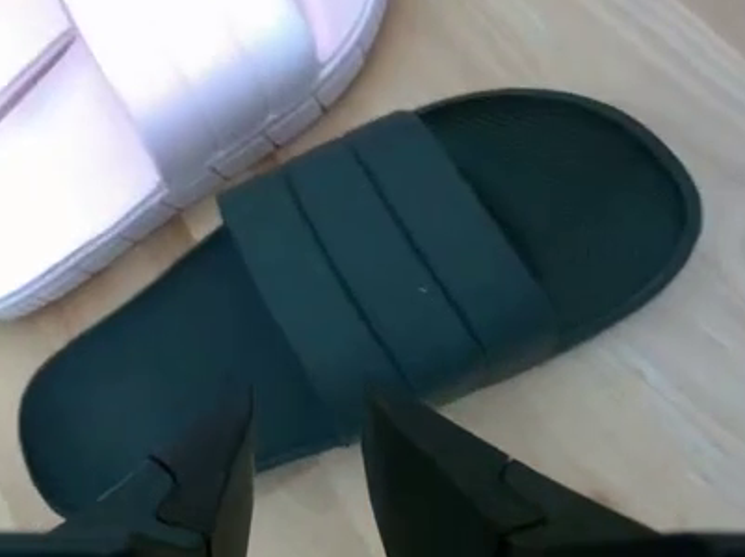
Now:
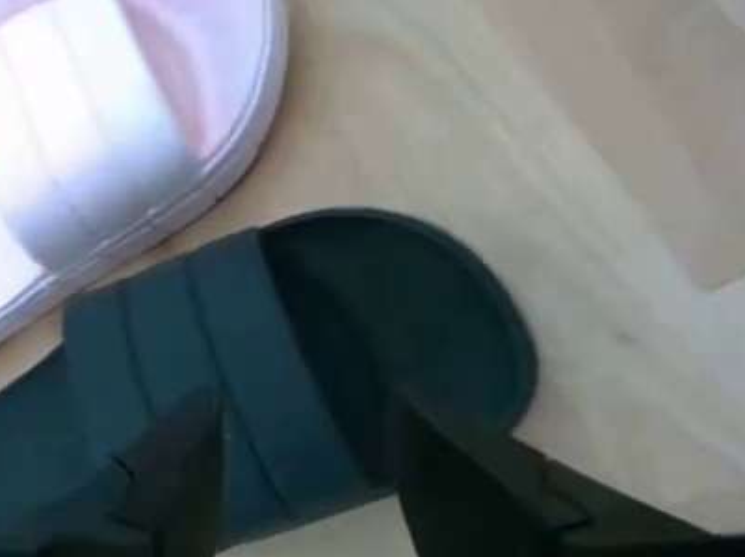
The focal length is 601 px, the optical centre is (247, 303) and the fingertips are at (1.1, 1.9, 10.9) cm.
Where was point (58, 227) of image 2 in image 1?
[184, 131]
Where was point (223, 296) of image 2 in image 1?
[397, 165]
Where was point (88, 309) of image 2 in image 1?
[250, 191]
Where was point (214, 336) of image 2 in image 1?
[396, 206]
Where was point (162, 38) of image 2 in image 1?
out of view
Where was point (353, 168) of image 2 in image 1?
[462, 64]
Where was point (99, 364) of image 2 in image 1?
[277, 242]
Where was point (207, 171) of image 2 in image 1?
[324, 75]
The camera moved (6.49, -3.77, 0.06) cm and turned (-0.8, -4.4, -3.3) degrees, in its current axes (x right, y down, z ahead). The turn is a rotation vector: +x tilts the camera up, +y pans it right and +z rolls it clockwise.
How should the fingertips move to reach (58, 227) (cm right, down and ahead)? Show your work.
Match in image 1: (184, 131)
Lens distortion: small
Corrected for the turn = (184, 131) rotated by (0.8, 4.4, 3.3) degrees = (240, 121)
Parallax in x = 240 − 58 = 182 px
Pixels from centre = 240 − 247 = -7 px
Depth = (focal length × move right − pixels from centre × move ahead) / parallax = (601 × 6.49 − (-7) × 0.06) / 182 = (3900.49 − (-0.42)) / 182 = 3900.91 / 182 = 21.4 cm
Right of the camera = (x − centre x) × depth / focal length = (58 − 247) × 21.4 / 601 = -6.7 cm
Down from the camera = (y − centre y) × depth / focal length = (227 − 303) × 21.4 / 601 = -2.7 cm
Offset = (right, down, depth) − fingertips = (-6.7, -2.7, 21.4) − (1.1, 1.9, 10.9) = (-7.8, -4.6, 10.5) cm
If I closed now, would that point be between the fingertips? no
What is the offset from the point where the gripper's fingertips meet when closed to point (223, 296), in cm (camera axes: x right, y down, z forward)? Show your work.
Match in image 1: (397, 165)
Lens distortion: small
Corrected for the turn = (397, 165) rotated by (0.8, 4.4, 3.3) degrees = (456, 163)
Parallax in x = 456 − 223 = 233 px
Pixels from centre = 456 − 247 = 209 px
Depth = (focal length × move right − pixels from centre × move ahead) / parallax = (601 × 6.49 − 209 × 0.06) / 233 = (3900.49 − 12.54) / 233 = 3887.95 / 233 = 16.7 cm
Right of the camera = (x − centre x) × depth / focal length = (223 − 247) × 16.7 / 601 = -0.7 cm
Down from the camera = (y − centre y) × depth / focal length = (296 − 303) × 16.7 / 601 = -0.2 cm
Offset = (right, down, depth) − fingertips = (-0.7, -0.2, 16.7) − (1.1, 1.9, 10.9) = (-1.8, -2.1, 5.8) cm
If I closed now, would that point be between the fingertips? no
